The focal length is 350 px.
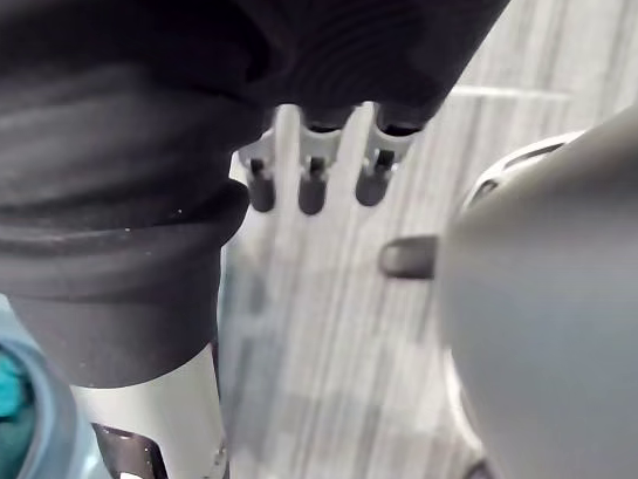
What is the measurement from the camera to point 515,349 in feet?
0.377

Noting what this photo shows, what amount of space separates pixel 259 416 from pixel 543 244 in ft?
2.474

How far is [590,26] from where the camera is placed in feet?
1.892

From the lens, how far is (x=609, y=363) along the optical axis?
0.122 meters

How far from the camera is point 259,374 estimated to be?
737mm

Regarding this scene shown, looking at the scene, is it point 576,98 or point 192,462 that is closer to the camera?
point 192,462

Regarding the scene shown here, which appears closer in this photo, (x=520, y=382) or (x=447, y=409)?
(x=520, y=382)

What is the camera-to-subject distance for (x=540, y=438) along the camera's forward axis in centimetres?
10.2

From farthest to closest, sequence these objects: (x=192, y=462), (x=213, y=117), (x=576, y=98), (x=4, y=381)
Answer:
(x=576, y=98) > (x=4, y=381) > (x=192, y=462) > (x=213, y=117)

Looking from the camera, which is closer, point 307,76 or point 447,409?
point 307,76

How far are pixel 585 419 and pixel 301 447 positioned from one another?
70.8 centimetres

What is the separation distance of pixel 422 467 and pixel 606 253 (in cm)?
67.8

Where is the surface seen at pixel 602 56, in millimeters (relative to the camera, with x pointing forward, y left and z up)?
(573, -440, 284)

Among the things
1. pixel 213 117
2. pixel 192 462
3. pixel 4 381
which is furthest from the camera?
pixel 4 381

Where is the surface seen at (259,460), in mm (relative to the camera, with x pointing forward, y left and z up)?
(735, 129, -474)

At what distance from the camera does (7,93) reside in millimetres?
36

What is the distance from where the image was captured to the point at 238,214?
0.065 metres

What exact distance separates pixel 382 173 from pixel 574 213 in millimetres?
99

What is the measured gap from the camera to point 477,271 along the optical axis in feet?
0.468

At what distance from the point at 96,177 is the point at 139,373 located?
0.115 feet

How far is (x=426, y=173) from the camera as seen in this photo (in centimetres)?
64.0

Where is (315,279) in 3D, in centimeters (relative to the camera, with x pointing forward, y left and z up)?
(69.9, 0.9, -7.9)

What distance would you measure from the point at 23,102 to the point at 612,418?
0.556ft
